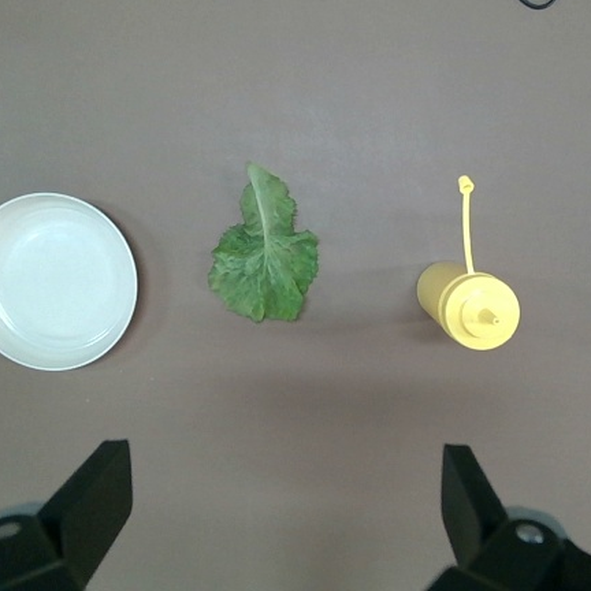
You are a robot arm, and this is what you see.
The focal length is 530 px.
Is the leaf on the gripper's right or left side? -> Left.
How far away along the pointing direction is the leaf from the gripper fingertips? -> Approx. 42 cm.
